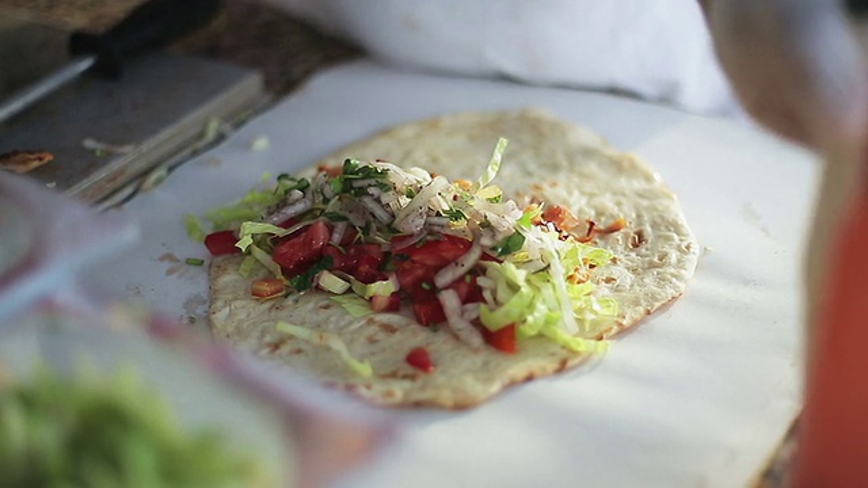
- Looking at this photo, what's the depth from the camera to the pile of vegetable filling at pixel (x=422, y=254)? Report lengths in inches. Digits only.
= 33.3
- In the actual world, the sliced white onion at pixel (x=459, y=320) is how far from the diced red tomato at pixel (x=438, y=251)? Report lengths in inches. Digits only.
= 1.7
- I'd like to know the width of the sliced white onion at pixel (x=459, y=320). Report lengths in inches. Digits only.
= 0.3
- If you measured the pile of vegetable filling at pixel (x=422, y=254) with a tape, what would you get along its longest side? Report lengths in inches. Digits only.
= 9.1
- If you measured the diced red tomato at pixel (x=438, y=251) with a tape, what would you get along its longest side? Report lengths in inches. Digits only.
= 1.5
